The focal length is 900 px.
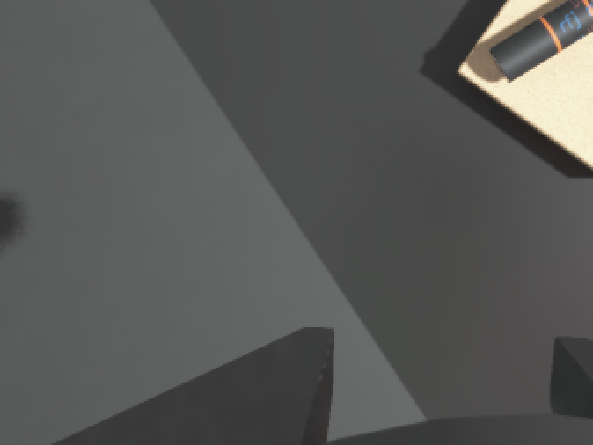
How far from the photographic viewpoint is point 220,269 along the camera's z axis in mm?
370

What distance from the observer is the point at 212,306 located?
0.373 m

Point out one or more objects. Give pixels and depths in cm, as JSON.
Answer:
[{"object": "battery", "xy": [560, 29], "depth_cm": 30.4}]

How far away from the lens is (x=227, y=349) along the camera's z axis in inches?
14.72

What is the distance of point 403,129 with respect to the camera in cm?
35.1

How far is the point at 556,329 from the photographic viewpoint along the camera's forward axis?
1.151ft

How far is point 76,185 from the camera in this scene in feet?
1.232

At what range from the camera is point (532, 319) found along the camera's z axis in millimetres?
352
